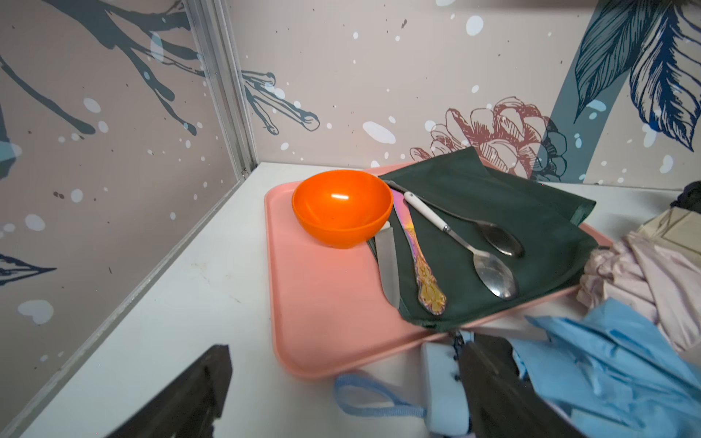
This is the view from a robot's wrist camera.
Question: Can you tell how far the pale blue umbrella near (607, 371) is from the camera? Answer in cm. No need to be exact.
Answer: 14

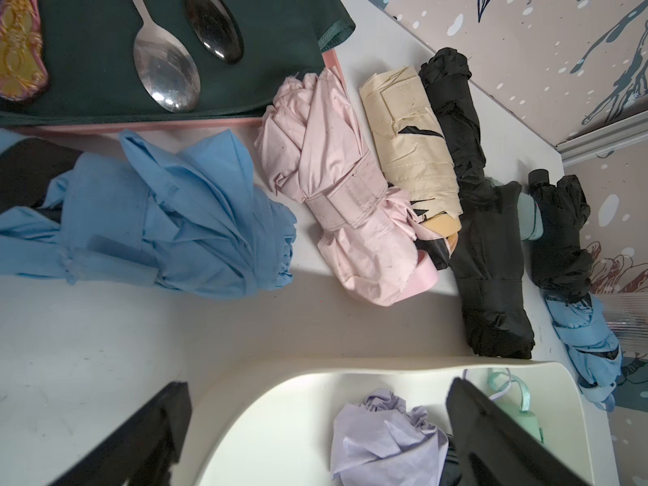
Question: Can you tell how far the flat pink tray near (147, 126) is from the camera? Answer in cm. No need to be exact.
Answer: 17

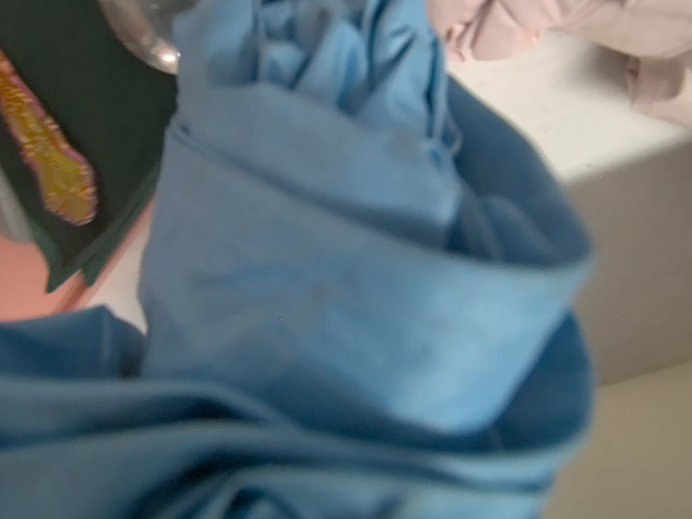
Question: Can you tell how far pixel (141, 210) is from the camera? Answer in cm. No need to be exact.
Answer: 14

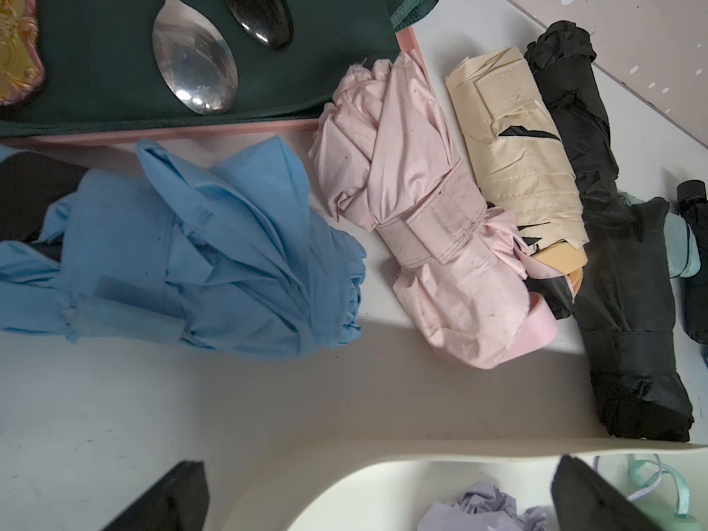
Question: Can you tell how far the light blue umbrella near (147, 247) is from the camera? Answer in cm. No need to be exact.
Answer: 14

